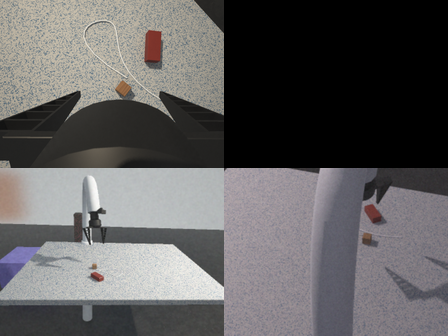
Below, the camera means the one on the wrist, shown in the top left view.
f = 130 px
the block seen at 123,88 observed depth (centimeters): 28.6
the point at 129,107 observed depth (centimeters): 5.2
the point at 27,56 observed depth (centimeters): 29.8
the point at 172,38 observed depth (centimeters): 32.7
